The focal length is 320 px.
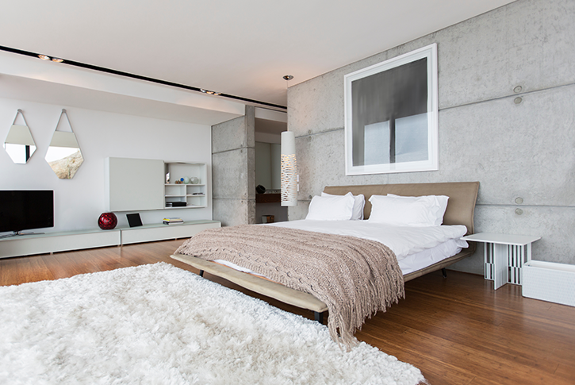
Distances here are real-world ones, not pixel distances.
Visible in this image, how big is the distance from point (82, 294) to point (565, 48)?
15.9 feet

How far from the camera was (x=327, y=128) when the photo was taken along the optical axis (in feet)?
16.2

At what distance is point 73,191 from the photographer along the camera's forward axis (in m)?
5.70

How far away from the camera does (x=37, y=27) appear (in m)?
3.51

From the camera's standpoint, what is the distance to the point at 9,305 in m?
2.54

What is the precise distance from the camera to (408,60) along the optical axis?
397cm

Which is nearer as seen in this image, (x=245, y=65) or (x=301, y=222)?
(x=301, y=222)

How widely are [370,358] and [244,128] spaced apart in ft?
18.1

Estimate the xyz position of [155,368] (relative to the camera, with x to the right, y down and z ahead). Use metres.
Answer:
(-0.66, 0.88, 1.60)

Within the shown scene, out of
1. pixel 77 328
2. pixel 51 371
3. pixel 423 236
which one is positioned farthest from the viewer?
pixel 423 236

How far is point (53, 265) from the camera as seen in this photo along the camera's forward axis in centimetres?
422

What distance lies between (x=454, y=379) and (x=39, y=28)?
4873mm

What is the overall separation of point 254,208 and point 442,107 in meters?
4.02

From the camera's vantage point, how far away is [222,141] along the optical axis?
7.20m

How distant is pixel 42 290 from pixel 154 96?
3534 millimetres

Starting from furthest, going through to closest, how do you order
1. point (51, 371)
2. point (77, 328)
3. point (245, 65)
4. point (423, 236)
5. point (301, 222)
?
point (245, 65)
point (301, 222)
point (423, 236)
point (77, 328)
point (51, 371)

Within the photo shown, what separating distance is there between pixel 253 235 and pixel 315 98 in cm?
305

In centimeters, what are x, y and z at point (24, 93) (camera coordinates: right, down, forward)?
(-402, -151, 488)

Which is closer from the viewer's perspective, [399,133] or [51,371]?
[51,371]

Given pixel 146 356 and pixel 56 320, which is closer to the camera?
pixel 146 356

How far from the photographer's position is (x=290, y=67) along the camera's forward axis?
4738 millimetres

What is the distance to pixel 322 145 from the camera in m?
5.04

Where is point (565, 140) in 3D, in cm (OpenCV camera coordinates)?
(249, -46, 287)
